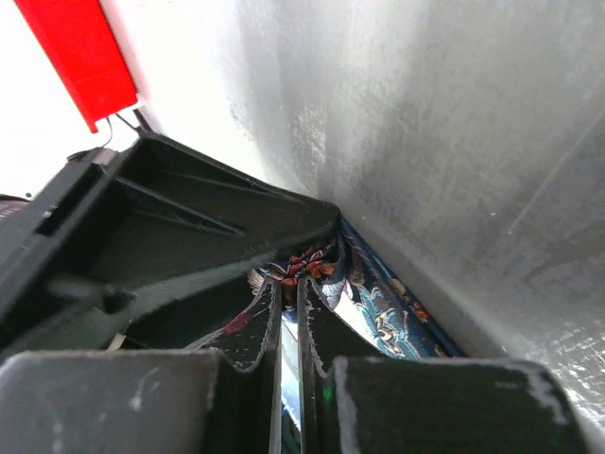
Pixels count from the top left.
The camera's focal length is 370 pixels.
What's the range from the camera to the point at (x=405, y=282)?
12.4 centimeters
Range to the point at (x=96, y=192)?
12.5 centimeters
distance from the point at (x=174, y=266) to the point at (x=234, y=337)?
4.8 centimeters
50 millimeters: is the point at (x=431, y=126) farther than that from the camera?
yes
